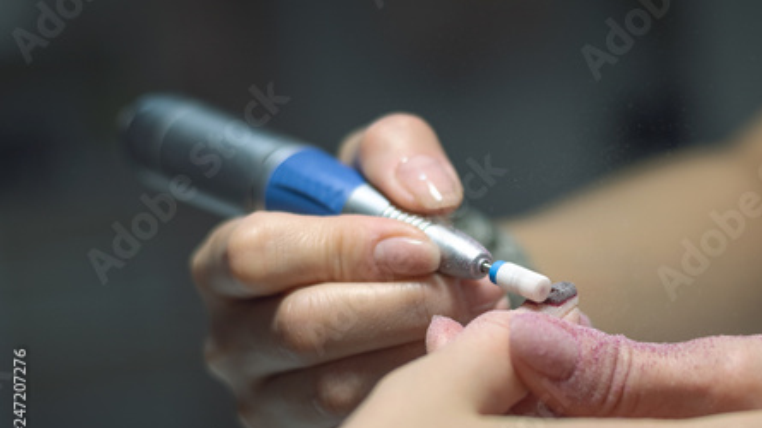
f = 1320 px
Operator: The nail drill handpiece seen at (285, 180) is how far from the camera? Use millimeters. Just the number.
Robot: 374
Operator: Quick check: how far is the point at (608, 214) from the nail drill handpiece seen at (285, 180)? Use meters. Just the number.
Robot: 0.092
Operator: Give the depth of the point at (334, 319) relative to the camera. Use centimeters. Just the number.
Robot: 35.8
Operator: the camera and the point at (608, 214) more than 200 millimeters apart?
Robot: Yes
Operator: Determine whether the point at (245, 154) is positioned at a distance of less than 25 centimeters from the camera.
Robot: No
